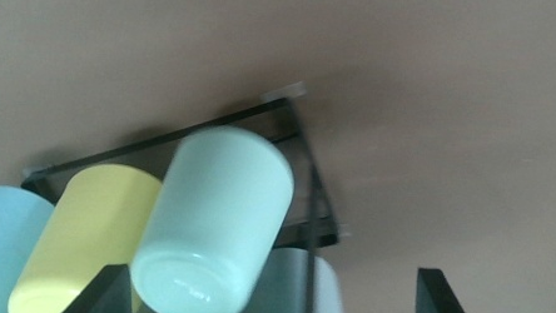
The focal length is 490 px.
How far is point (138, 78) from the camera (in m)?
0.354
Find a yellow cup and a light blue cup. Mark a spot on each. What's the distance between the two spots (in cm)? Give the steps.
Yellow cup: pixel (97, 224), depth ≈ 25.0 cm
Light blue cup: pixel (224, 199), depth ≈ 23.9 cm
Difference in the image plane ≈ 7.0 cm
Depth difference = 25.0 − 23.9 = 1.1 cm
Total distance = √(difference in the image plane² + depth difference²) = √(7.0² + 1.1²) = 7.1 cm
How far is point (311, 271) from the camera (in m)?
0.277
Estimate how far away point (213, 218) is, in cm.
23.0
